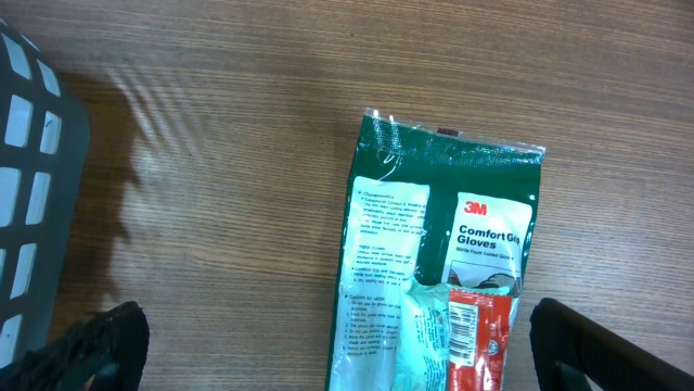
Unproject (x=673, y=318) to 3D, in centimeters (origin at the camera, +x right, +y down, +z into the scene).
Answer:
(25.4, 9.6, 27.2)

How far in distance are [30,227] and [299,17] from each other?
0.693ft

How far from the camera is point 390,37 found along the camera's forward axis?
10.08 inches

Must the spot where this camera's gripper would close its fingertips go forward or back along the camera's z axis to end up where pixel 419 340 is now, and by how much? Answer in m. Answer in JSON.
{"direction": "forward", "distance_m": 0.110}

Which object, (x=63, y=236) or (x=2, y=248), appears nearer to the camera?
(x=2, y=248)

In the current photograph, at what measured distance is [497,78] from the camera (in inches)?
10.39

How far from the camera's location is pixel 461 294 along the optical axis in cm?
20.6

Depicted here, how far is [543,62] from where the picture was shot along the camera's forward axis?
0.883 ft

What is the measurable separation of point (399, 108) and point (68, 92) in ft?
0.70

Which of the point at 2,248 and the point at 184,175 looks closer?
the point at 2,248

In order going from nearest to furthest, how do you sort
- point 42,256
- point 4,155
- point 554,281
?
point 4,155, point 42,256, point 554,281

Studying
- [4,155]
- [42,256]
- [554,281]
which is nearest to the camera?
[4,155]

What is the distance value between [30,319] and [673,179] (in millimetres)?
459

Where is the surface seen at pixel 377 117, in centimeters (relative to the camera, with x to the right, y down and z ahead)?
(2.1, -5.6, 25.2)

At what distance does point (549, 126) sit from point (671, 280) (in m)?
0.16

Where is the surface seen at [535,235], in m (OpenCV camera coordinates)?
(0.139, 0.029, 0.261)

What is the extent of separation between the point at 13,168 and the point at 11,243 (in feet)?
0.13

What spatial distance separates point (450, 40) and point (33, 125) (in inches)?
10.58

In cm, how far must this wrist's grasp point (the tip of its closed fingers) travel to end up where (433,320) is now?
12.6

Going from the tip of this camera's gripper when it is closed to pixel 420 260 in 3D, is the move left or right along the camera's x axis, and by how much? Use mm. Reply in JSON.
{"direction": "right", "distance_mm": 49}

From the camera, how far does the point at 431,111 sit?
257 millimetres

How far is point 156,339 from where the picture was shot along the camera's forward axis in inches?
8.95

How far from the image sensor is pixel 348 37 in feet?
0.83

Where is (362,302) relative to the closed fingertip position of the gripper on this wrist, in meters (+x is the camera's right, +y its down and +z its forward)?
(0.010, 0.035, 0.132)

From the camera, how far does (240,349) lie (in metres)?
0.23

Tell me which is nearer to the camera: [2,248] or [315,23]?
[2,248]

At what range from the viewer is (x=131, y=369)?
8.5 centimetres
